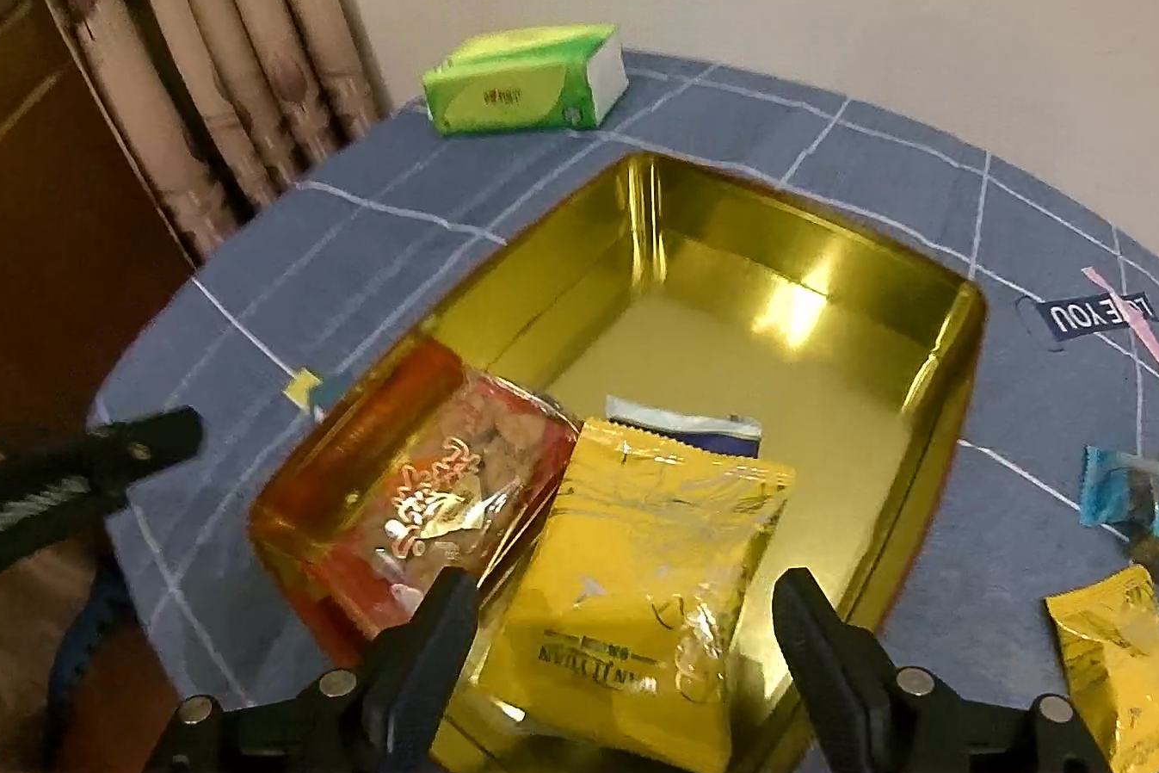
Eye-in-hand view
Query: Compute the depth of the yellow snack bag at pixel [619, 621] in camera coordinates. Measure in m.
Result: 0.134 m
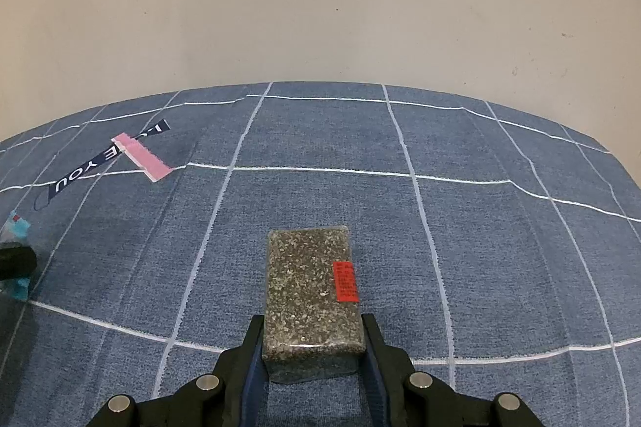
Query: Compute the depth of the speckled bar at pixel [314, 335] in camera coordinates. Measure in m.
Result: 0.101 m
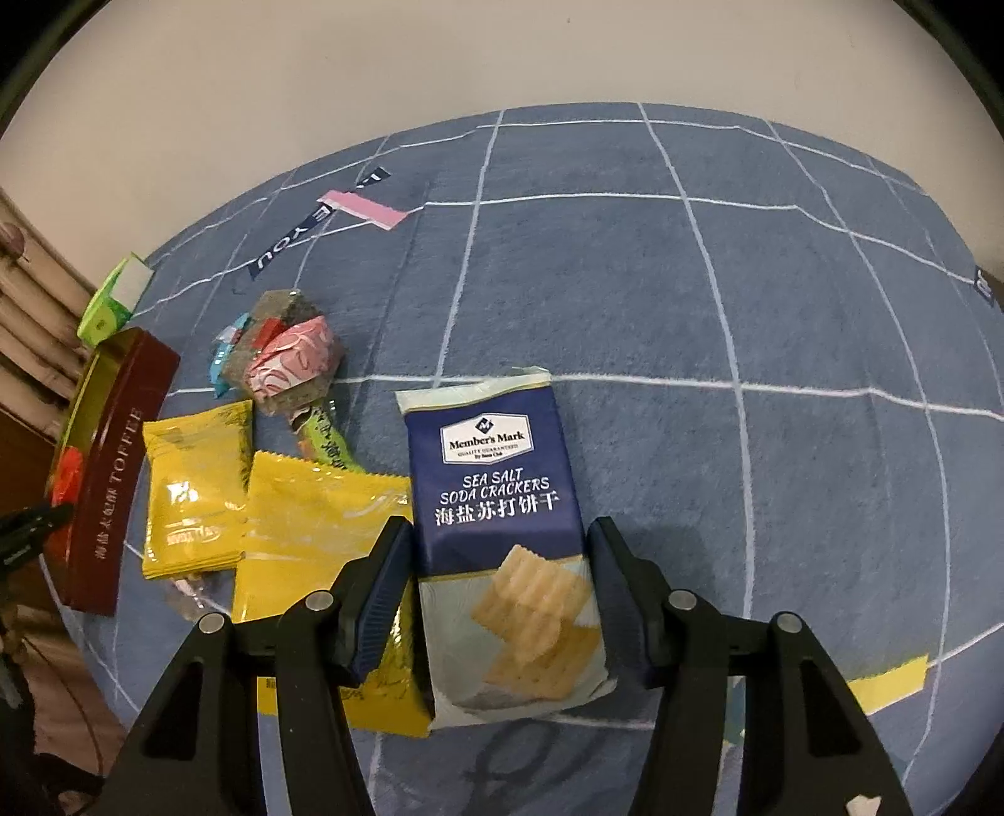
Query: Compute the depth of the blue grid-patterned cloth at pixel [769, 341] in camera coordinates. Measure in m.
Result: 0.137 m
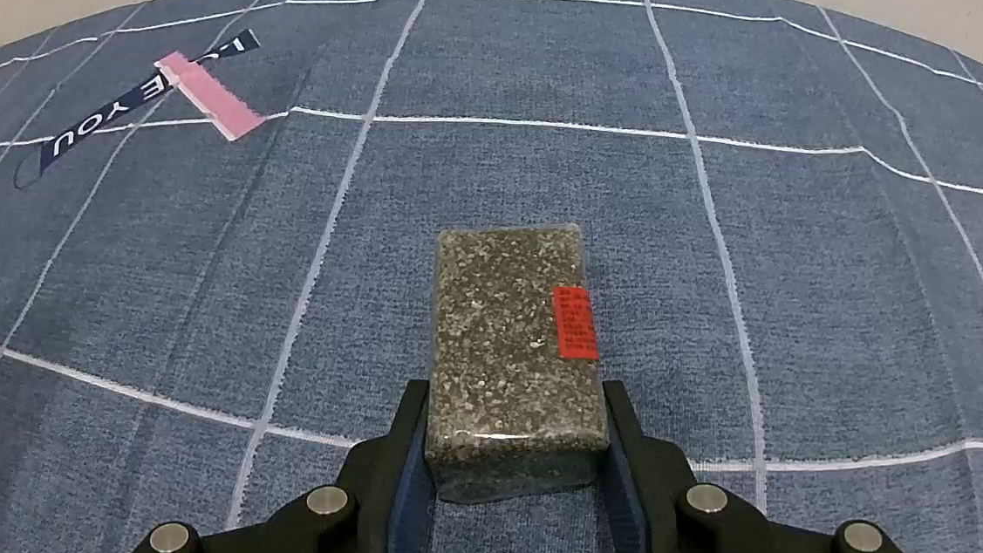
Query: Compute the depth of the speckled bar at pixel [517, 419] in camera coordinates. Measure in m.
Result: 0.101 m
